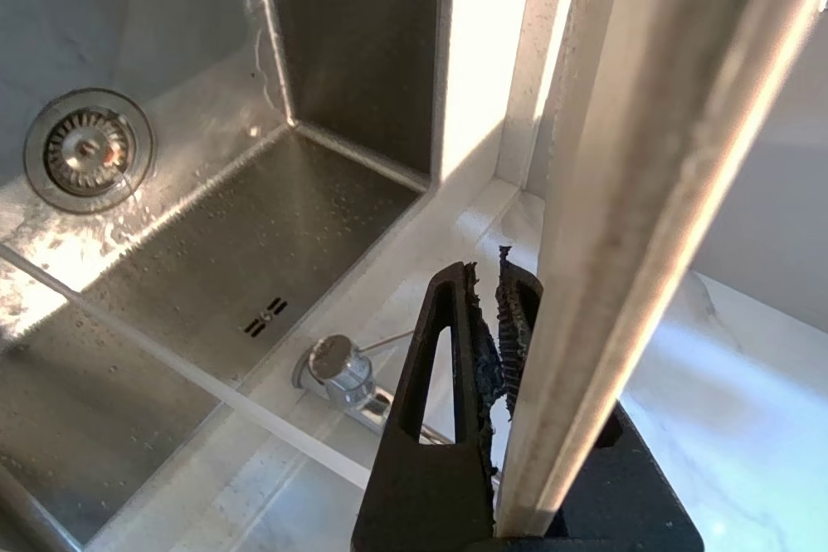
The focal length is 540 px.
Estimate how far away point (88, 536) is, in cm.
41.3
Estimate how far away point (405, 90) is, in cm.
56.4
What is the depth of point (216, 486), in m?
0.50
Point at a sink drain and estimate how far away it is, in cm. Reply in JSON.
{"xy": [90, 144], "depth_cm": 47.0}
